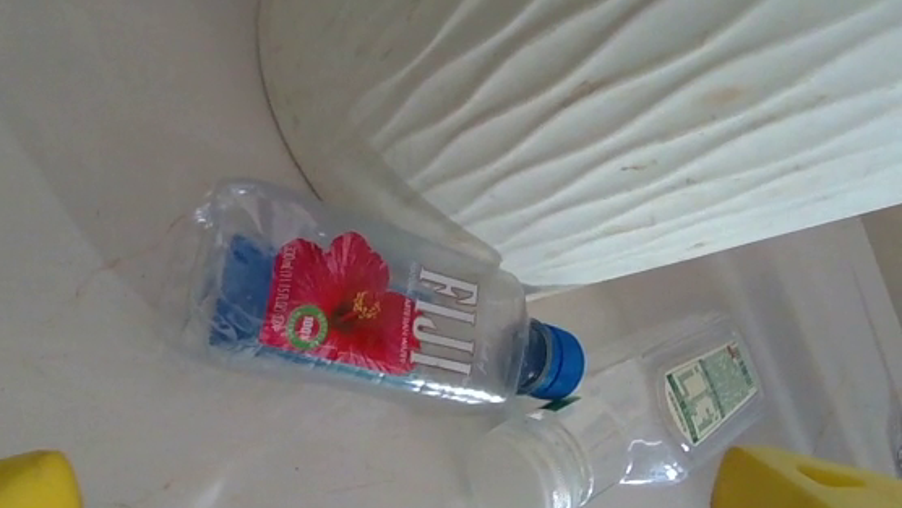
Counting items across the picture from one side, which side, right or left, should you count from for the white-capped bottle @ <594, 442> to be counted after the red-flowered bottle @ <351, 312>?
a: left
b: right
a: left
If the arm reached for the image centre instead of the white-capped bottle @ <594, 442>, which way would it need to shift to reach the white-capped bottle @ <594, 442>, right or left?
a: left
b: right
b: right
